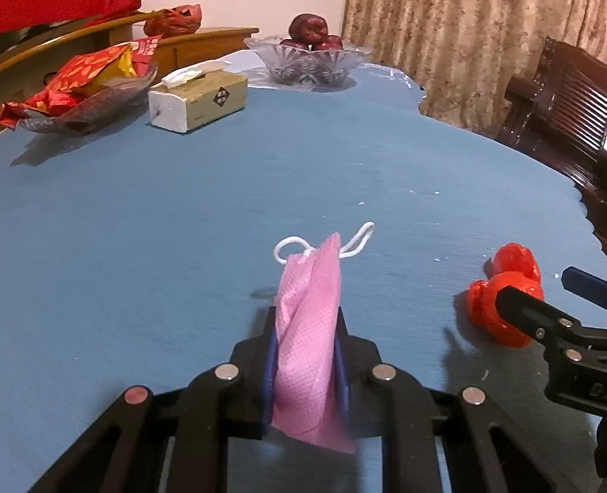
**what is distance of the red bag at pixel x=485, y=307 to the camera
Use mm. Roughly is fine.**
About 150 mm

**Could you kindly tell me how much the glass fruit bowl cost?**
I'm sorry, but the price of the bowl can't be told from the photo.

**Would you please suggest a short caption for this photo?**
Gripper holding a pink item above a blue table

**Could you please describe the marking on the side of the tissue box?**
The side of the box has a dark diamond-shaped marking on it.

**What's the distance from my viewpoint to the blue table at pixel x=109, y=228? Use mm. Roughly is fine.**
About 210 mm

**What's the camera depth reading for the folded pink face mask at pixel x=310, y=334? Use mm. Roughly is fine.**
About 90 mm

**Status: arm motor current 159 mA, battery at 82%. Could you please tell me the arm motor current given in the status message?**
The arm motor current is 159 mA.

